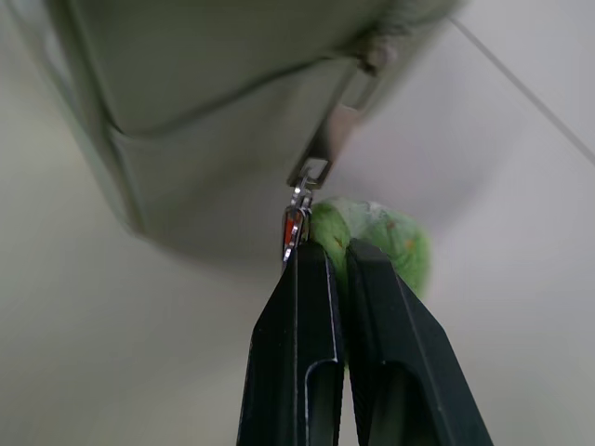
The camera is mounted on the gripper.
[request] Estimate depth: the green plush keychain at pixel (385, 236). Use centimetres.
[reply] 10.0
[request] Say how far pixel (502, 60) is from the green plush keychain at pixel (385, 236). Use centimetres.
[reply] 17.0
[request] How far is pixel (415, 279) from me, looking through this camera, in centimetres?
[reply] 11.0
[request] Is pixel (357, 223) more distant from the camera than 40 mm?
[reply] Yep
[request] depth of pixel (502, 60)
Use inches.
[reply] 8.1
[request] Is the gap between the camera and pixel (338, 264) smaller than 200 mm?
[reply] Yep
